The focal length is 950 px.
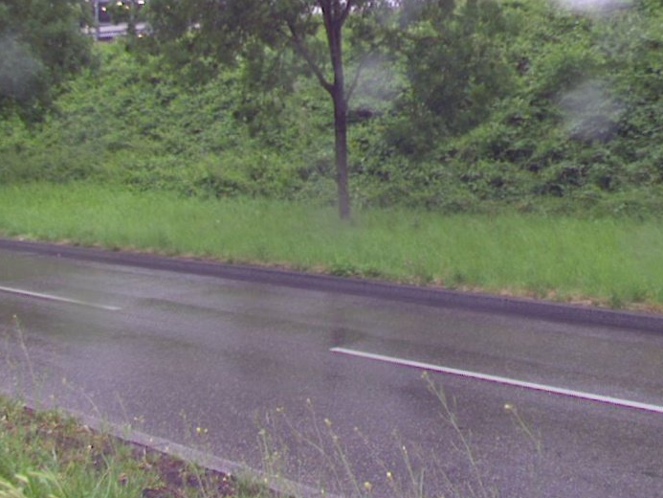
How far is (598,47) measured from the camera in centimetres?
2314

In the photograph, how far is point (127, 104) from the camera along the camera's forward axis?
3361cm

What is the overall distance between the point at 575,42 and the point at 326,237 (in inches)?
497

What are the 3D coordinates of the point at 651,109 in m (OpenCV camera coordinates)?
(6.82, -2.87, 20.06)

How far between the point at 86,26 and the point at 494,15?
15540mm

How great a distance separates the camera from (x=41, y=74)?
966 inches

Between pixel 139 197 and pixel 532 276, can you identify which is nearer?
pixel 532 276

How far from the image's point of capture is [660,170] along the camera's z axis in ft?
59.1

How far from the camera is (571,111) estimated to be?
21.6 m

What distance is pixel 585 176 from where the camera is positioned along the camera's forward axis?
19097 millimetres

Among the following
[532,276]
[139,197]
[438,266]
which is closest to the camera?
[532,276]

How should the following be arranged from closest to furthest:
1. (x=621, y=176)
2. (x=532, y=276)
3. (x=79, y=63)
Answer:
(x=532, y=276) → (x=621, y=176) → (x=79, y=63)

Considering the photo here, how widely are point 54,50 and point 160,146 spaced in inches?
199

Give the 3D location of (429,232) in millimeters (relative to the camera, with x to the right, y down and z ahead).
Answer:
(1679, -302, 16542)

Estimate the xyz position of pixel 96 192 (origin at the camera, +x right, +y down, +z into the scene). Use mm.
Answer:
(-6034, -1419, 24597)

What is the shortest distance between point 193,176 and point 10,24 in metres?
6.42

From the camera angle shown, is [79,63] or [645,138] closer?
[645,138]

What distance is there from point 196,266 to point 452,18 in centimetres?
638

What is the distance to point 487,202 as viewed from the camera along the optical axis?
1892 cm

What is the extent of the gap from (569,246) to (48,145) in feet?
81.1

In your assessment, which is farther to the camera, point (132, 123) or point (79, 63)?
point (132, 123)

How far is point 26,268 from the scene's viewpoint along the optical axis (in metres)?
17.6

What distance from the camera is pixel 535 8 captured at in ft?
89.0
